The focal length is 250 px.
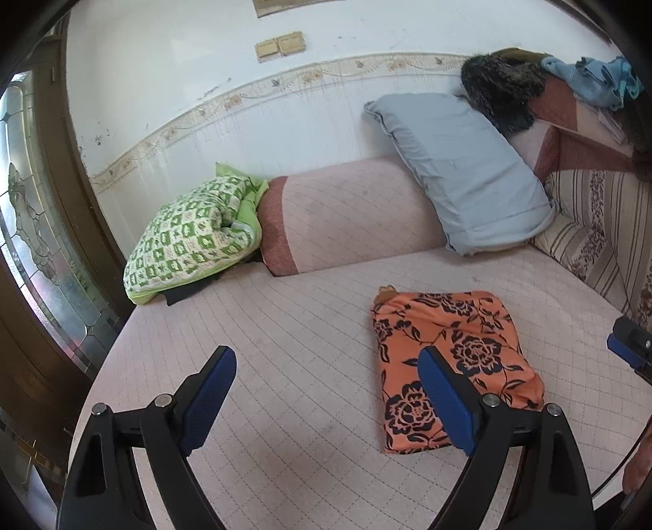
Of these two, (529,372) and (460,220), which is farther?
(460,220)

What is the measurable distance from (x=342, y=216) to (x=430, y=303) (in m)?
0.339

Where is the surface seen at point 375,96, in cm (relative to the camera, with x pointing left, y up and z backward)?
(-16.9, 62.9, -67.6)

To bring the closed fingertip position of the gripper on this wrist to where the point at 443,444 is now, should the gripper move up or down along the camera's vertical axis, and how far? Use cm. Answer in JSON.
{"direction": "down", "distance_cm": 17.1}

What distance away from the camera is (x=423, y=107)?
570mm

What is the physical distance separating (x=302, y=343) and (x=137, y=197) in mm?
1054

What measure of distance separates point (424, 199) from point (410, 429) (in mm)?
543

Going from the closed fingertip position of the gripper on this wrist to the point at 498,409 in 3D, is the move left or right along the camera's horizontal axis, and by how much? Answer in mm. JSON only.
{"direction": "right", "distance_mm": 57}

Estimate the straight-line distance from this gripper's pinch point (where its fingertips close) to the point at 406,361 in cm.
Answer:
23.1

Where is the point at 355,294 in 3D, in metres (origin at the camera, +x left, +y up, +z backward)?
(-0.066, -0.031, -0.549)

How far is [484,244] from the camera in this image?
1.532 feet

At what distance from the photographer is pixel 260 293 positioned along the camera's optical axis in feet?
2.063

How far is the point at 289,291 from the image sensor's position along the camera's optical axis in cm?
61.3

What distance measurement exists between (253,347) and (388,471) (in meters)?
0.342

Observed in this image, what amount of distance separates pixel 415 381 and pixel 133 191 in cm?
127.3

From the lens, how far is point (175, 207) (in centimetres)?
59.4

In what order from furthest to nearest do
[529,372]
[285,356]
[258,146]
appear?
[258,146], [285,356], [529,372]

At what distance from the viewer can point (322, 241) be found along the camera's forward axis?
2.143 feet

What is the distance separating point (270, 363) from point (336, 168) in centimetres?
59.5

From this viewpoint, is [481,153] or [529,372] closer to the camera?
[529,372]

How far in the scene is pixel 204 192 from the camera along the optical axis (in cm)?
64.5

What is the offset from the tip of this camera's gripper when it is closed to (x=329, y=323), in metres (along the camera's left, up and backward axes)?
(-0.009, -0.052, -0.361)

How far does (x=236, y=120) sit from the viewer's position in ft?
2.388

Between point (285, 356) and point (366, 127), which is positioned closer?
point (285, 356)

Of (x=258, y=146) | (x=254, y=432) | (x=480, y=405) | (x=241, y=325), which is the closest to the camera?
(x=480, y=405)

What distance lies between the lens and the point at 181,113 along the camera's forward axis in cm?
68.7

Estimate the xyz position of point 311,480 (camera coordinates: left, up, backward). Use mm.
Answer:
(19, -263, -251)
